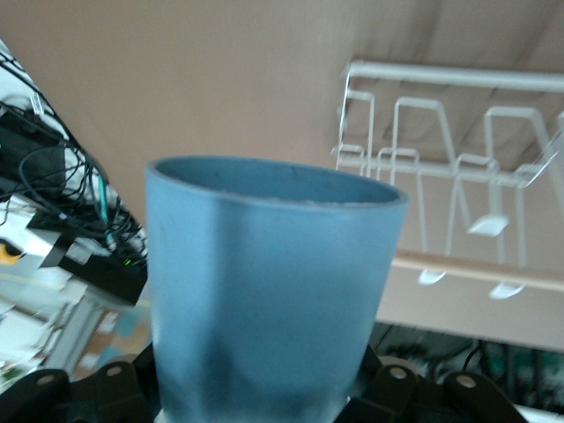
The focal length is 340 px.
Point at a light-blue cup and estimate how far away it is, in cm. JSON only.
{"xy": [270, 253], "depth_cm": 7.5}
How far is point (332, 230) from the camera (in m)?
0.074
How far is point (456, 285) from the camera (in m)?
0.678
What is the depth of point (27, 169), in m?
0.594
